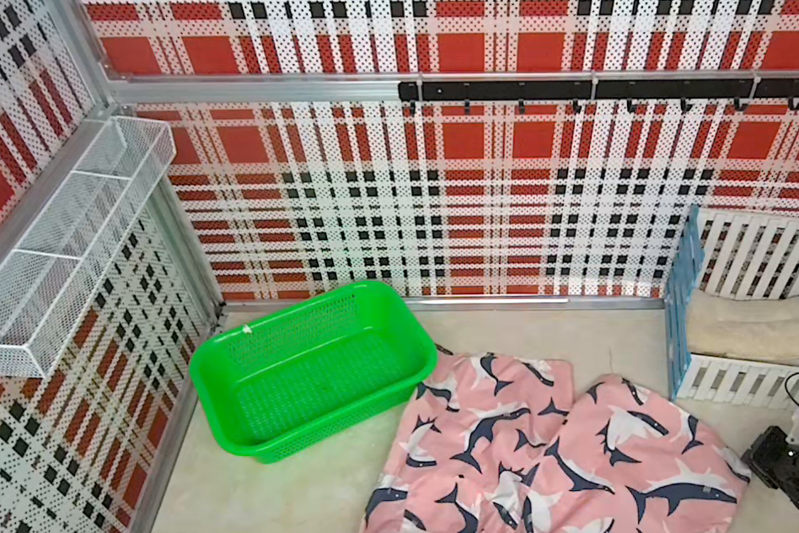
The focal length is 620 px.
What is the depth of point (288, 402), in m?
1.085
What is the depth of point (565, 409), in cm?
104.5
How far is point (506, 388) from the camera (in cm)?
110.3
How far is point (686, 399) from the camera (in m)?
1.085
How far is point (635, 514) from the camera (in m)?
0.938
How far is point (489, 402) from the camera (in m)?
1.091
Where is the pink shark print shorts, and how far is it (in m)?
(496, 481), 0.967 m
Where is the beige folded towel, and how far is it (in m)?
(719, 324), 1.142 m
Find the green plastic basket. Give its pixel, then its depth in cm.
(286, 383), 111.0 cm
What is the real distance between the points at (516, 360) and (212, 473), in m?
0.553
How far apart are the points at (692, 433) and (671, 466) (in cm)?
6.9
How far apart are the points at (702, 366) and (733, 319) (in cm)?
18.9
